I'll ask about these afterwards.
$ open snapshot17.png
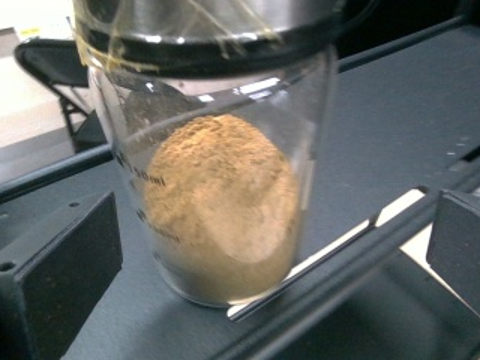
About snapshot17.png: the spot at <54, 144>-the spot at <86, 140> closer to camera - The spot at <86, 140>.
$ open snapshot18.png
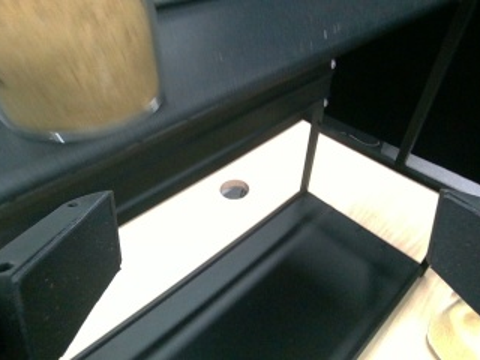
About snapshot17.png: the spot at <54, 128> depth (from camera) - 2.18 meters.
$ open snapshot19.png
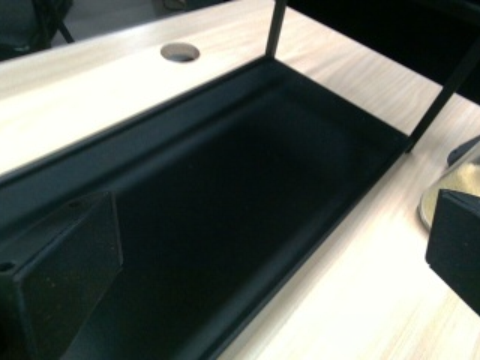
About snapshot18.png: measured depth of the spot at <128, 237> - 0.44 meters.
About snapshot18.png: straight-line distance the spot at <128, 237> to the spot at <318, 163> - 0.33 meters.
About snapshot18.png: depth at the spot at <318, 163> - 0.55 meters.
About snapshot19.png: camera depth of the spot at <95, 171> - 0.26 meters.
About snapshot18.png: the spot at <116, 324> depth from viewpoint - 0.36 meters.
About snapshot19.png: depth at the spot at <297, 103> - 0.36 meters.
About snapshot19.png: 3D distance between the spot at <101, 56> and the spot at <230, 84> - 0.15 meters.
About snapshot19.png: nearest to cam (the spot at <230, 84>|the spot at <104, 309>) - The spot at <104, 309>.
